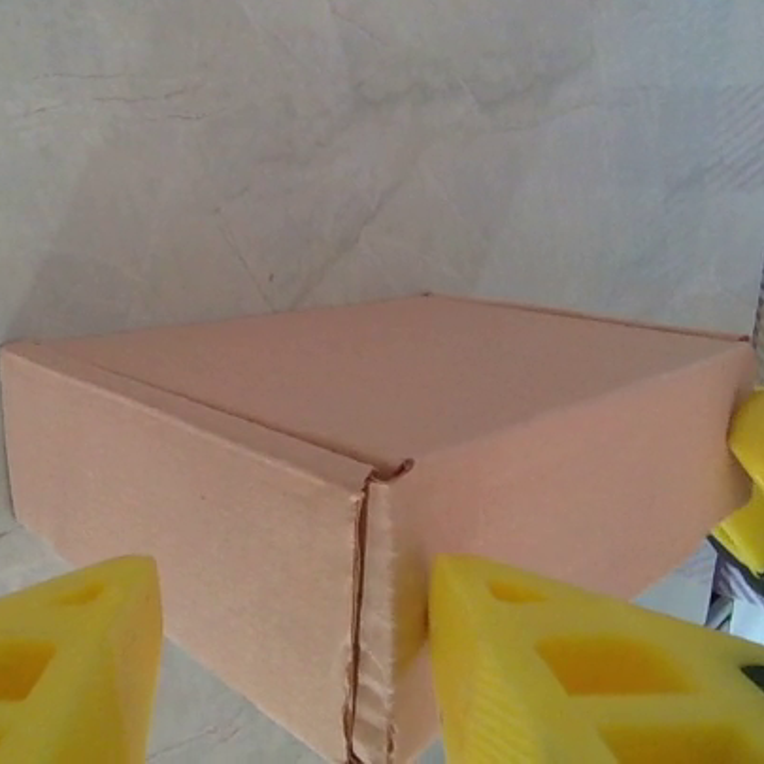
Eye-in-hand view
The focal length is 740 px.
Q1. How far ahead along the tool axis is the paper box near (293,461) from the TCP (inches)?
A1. Approx. 0.4 in.

